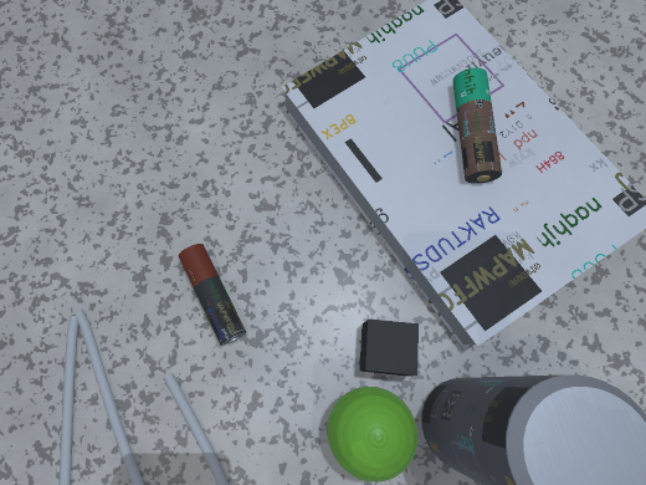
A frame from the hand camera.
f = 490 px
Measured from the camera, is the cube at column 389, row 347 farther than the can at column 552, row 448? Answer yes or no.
yes
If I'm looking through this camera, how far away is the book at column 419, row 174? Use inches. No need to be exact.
13
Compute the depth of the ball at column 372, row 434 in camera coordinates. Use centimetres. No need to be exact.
25
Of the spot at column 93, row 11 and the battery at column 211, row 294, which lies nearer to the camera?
battery at column 211, row 294
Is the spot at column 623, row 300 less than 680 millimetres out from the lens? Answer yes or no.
yes
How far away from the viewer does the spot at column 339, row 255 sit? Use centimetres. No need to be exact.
33
